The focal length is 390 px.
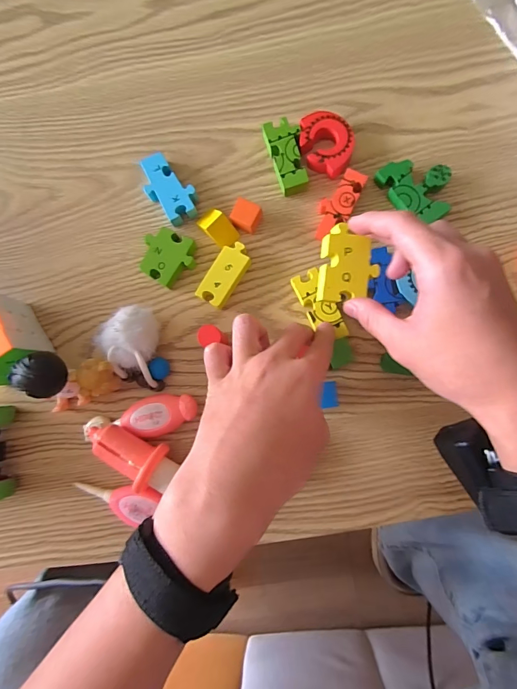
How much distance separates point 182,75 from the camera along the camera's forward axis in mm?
369

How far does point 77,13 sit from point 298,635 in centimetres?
86.9

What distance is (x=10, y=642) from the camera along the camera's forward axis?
10.66 inches

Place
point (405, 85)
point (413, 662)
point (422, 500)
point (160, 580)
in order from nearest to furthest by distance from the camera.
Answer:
point (160, 580), point (422, 500), point (405, 85), point (413, 662)

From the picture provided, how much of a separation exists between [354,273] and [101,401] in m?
0.24

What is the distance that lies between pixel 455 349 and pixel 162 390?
23.3 centimetres

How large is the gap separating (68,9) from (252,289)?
336mm

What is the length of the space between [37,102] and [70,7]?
0.10 metres

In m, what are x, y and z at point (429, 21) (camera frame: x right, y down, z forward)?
(0.156, -0.294, 0.355)

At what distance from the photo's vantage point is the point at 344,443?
32.8cm

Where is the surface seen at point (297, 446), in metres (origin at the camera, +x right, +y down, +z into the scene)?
(0.022, 0.058, 0.222)

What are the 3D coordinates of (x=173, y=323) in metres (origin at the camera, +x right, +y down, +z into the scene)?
(-0.076, -0.019, 0.347)

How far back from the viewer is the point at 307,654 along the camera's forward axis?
1.902 feet

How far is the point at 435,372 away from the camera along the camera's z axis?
0.22 metres

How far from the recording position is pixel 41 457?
34.5 centimetres

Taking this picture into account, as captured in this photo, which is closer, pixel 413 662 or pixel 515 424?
pixel 515 424

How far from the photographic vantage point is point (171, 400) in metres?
0.33

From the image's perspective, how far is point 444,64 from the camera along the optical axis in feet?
1.16

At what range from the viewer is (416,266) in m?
0.22

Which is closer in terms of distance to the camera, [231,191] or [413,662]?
[231,191]

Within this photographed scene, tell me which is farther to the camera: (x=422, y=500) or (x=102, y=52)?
(x=102, y=52)

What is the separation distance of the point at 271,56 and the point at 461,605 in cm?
54.7

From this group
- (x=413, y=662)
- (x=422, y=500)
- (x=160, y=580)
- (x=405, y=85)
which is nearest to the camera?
(x=160, y=580)
